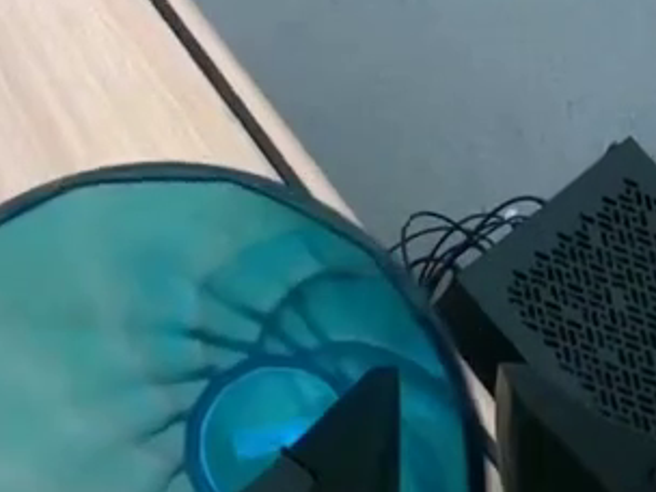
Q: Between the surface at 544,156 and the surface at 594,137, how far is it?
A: 0.10 m.
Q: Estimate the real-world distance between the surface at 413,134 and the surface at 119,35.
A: 1.01 m.
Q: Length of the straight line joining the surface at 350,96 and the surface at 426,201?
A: 0.24 m.
